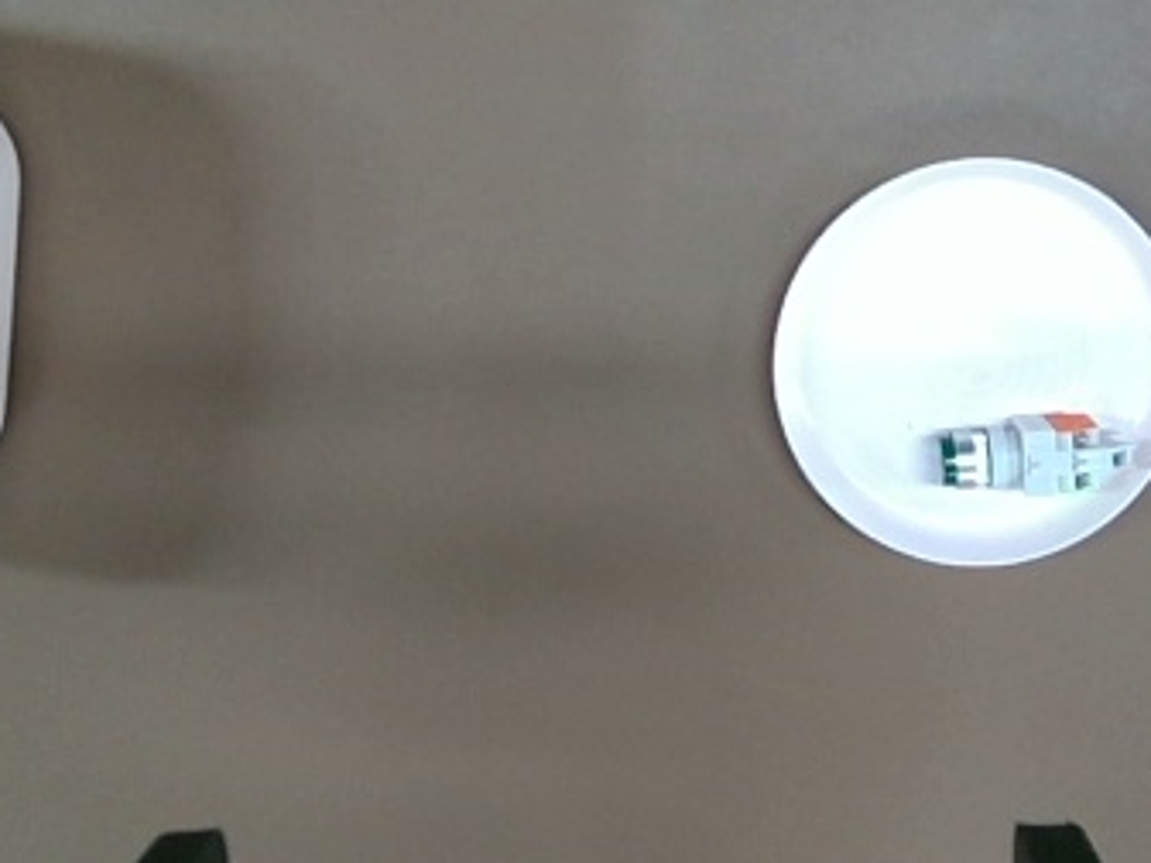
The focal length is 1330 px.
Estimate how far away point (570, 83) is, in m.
0.60
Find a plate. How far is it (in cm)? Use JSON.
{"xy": [981, 292], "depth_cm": 60.2}
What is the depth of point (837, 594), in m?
0.63
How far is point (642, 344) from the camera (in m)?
0.62
